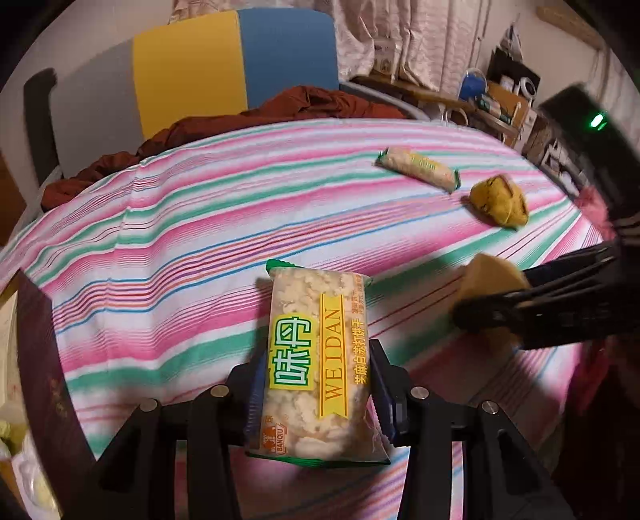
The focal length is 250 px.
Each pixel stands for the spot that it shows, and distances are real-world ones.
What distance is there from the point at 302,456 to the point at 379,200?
223mm

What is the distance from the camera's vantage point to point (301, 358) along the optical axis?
9.9 cm

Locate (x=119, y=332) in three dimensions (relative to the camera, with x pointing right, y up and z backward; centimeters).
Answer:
(-14.0, -3.7, -12.9)

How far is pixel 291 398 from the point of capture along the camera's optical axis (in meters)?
0.089

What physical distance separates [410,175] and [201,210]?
0.801ft

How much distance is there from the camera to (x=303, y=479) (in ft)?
0.300

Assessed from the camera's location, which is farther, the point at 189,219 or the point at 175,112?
the point at 175,112

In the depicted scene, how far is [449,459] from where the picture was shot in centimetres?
4.4

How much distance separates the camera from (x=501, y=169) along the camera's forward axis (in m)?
0.351

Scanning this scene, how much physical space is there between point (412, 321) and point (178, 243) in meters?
0.190

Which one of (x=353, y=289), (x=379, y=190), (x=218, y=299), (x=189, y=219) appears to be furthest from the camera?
(x=379, y=190)

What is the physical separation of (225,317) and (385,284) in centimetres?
11.0

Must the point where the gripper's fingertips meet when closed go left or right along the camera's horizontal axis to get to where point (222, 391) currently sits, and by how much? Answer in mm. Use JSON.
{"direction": "left", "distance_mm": 32}

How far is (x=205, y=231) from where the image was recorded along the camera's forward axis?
0.622 feet

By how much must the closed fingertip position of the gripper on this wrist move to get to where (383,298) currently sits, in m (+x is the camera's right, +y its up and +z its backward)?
(0.045, 0.023, -0.031)

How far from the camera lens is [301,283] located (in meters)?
0.124

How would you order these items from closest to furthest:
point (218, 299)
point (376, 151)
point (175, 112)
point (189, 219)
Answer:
point (218, 299) → point (189, 219) → point (376, 151) → point (175, 112)

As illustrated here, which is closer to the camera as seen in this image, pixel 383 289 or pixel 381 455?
pixel 381 455

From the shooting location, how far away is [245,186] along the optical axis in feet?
0.758

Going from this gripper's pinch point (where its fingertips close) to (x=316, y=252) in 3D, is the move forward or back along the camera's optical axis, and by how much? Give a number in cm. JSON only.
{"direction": "forward", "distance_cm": 5.2}

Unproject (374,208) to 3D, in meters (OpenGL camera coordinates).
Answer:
(0.054, 0.068, -0.222)

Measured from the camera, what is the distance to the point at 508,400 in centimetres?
11.4

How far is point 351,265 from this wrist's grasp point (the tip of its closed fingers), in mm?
69

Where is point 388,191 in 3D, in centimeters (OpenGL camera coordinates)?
(7.5, 9.4, -24.3)

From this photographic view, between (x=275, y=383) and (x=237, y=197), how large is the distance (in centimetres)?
18.5

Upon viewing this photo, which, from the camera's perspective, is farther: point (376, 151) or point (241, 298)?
point (376, 151)

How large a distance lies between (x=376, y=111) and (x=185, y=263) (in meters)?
0.638
